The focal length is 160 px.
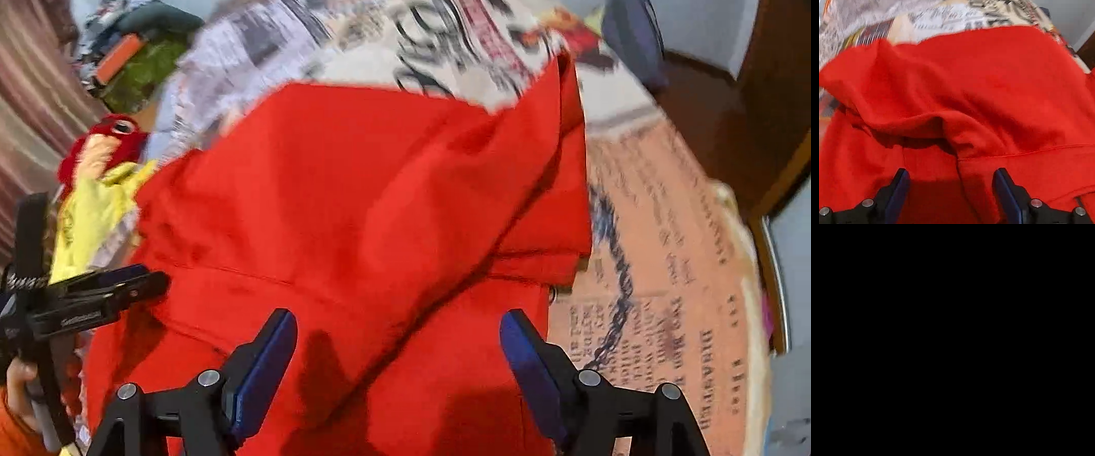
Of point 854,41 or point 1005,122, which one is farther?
point 854,41

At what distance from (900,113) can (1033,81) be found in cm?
13.4

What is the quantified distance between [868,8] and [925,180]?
1.239ft

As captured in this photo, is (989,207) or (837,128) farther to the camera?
(837,128)

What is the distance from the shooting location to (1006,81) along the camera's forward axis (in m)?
0.147

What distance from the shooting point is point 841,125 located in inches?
5.63

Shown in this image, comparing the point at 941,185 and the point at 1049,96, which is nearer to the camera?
the point at 941,185

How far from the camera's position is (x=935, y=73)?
0.452 feet

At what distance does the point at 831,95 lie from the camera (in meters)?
0.163

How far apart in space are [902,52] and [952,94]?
3.68 inches

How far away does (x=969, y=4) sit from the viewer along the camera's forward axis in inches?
13.30

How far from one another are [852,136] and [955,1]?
389 mm

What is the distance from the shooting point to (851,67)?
0.477ft

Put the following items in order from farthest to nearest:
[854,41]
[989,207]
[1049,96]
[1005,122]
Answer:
[854,41] → [1049,96] → [1005,122] → [989,207]

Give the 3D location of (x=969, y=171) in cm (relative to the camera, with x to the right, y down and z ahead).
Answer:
(1.0, 4.3, 11.3)

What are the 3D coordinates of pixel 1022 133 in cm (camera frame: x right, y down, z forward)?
(5.5, 1.6, 12.4)

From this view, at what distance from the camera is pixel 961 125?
0.113 meters

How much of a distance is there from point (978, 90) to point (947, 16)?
197mm

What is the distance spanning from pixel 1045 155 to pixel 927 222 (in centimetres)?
11.4

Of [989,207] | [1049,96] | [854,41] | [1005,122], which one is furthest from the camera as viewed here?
[854,41]

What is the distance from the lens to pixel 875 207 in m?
0.062

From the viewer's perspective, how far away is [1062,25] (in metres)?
1.365
